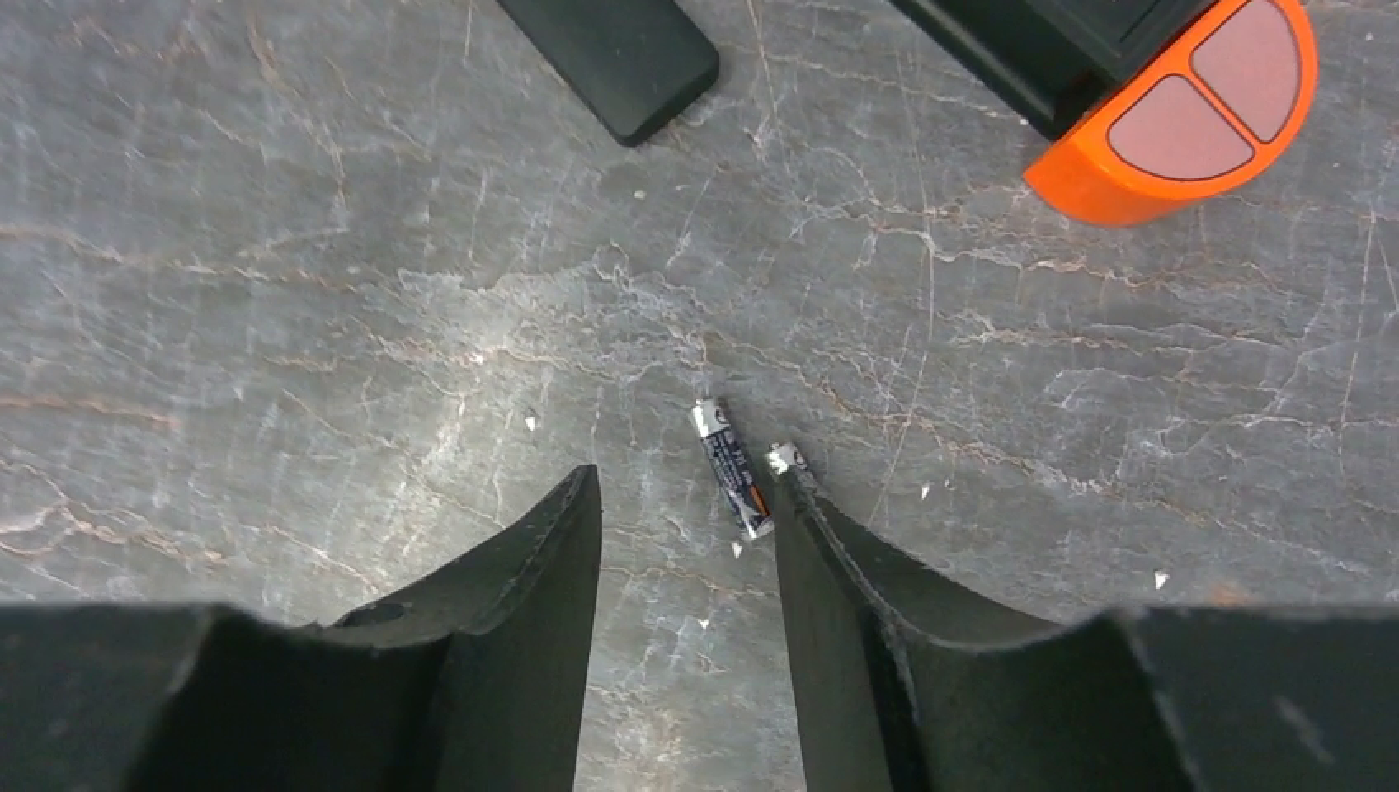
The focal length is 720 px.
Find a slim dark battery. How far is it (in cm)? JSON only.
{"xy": [733, 467], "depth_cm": 20.4}
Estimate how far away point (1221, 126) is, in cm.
17.3
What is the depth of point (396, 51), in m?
0.22
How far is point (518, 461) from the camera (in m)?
0.21
